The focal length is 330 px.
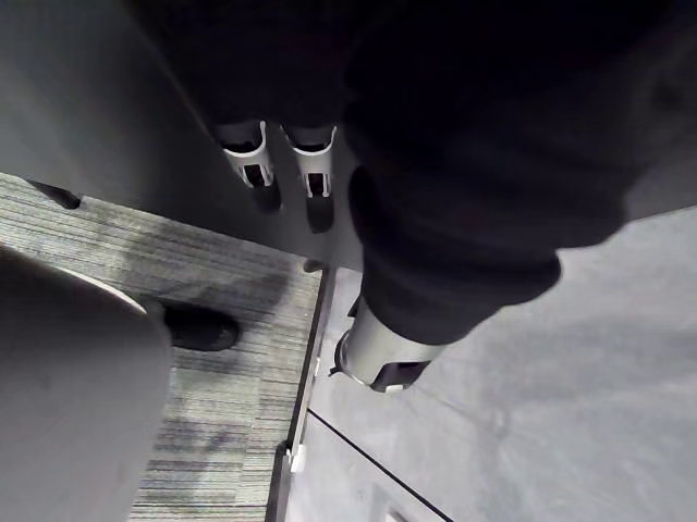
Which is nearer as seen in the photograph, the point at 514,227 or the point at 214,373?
the point at 514,227

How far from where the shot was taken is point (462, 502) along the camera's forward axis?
0.804 ft

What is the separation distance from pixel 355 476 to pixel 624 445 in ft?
0.99

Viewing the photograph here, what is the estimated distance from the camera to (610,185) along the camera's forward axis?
0.05 m

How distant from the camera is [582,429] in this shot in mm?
184

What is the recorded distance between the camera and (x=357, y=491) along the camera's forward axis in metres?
0.37

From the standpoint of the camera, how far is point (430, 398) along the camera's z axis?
30.1cm

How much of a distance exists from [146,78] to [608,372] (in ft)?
0.93

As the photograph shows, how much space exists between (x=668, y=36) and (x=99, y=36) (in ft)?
0.63

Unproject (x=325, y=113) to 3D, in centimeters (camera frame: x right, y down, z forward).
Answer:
(-0.7, -3.4, 6.9)

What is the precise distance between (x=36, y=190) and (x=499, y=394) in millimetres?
651

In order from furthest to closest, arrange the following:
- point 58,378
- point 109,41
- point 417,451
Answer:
1. point 417,451
2. point 109,41
3. point 58,378

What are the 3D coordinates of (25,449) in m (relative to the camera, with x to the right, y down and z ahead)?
(-0.078, 0.041, 0.075)

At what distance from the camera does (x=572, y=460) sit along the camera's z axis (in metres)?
0.19

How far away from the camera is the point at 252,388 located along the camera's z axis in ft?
1.89

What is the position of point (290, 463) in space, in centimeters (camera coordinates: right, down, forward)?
(-11.7, 32.9, 57.2)

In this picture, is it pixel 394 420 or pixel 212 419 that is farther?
pixel 212 419

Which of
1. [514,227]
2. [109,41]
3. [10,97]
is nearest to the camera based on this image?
[514,227]

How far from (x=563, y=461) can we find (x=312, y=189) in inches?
8.14

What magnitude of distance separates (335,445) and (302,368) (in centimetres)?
18.9

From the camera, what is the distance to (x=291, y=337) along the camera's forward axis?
613 millimetres

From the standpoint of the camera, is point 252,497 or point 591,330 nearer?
point 591,330

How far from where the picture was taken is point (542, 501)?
0.637 ft
